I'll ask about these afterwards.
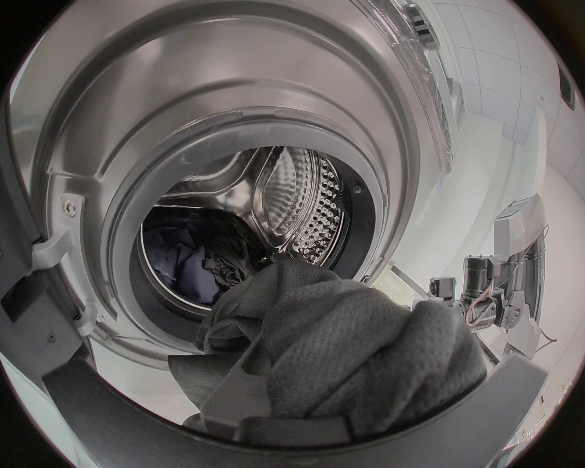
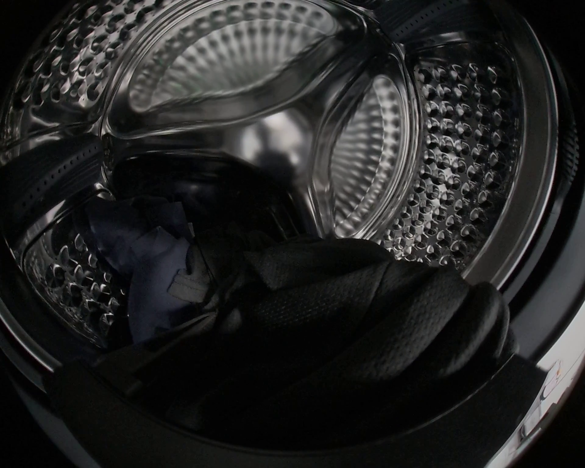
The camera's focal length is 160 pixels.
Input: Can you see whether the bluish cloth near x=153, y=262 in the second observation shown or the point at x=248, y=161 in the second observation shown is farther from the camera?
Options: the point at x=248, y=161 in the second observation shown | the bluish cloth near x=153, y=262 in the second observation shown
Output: the point at x=248, y=161 in the second observation shown
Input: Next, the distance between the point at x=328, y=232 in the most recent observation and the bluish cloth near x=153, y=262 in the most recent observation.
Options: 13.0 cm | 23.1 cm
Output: 23.1 cm
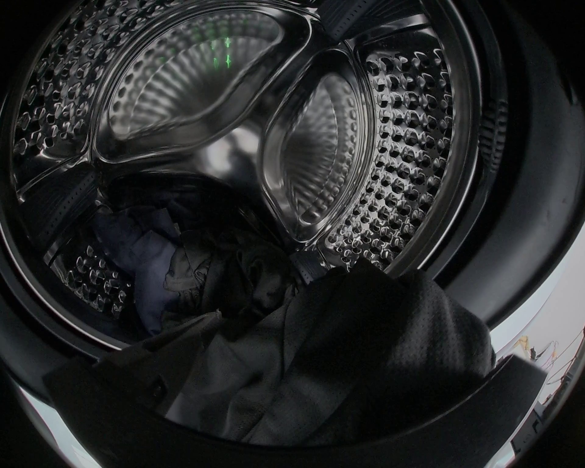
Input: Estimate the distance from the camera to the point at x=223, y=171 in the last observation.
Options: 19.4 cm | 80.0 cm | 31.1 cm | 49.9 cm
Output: 19.4 cm
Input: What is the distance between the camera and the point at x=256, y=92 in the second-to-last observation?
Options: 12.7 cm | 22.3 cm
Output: 12.7 cm
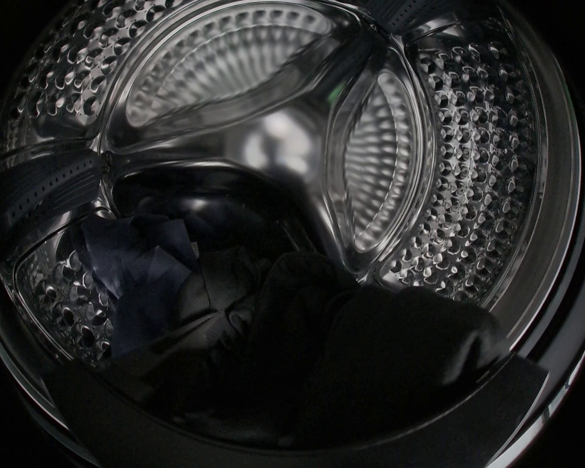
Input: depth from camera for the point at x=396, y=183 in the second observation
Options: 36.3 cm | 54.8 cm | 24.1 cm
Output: 24.1 cm
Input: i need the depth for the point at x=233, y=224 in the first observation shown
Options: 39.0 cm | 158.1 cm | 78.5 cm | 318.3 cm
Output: 39.0 cm
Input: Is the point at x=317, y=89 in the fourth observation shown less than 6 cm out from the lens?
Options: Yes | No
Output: No
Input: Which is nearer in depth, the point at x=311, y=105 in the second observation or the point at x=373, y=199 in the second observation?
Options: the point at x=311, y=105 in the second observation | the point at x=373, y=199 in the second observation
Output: the point at x=311, y=105 in the second observation
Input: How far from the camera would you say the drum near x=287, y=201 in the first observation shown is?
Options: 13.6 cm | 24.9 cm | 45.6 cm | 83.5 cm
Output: 45.6 cm
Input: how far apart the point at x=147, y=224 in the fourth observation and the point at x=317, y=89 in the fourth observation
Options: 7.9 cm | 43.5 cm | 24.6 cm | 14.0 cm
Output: 24.6 cm
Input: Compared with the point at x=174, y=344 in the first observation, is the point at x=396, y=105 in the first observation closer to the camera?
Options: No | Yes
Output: Yes
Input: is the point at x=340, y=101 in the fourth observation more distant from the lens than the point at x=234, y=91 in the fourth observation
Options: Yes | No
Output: Yes
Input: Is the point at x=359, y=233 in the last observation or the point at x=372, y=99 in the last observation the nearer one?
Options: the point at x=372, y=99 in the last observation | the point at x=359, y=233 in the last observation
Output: the point at x=372, y=99 in the last observation
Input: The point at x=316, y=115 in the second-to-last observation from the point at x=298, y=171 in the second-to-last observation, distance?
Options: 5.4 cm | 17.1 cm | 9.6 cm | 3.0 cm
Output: 9.6 cm
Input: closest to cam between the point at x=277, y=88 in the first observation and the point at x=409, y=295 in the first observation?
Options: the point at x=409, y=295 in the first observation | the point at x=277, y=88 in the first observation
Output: the point at x=277, y=88 in the first observation
